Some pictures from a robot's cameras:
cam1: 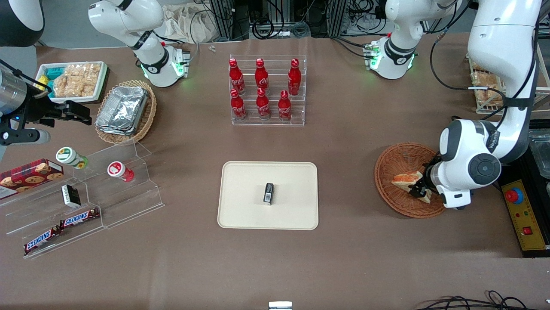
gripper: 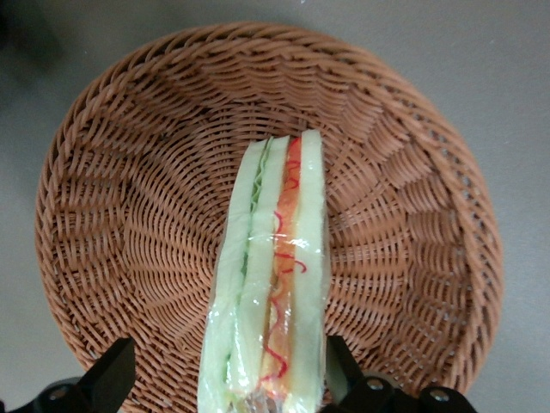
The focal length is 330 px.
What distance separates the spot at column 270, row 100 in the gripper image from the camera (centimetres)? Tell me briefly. Somewhere near 21.0 centimetres.
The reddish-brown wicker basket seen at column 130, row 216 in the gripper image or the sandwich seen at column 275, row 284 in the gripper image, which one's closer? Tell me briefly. The sandwich is closest.
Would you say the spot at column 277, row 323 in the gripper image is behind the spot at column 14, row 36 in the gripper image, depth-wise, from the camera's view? no
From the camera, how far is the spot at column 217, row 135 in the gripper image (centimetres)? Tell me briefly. It's roughly 22.7 centimetres from the lens.
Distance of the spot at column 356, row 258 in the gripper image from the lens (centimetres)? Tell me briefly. Roughly 22.1 centimetres from the viewpoint.
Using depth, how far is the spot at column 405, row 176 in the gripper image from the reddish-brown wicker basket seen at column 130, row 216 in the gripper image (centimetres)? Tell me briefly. Approximately 19.9 centimetres.
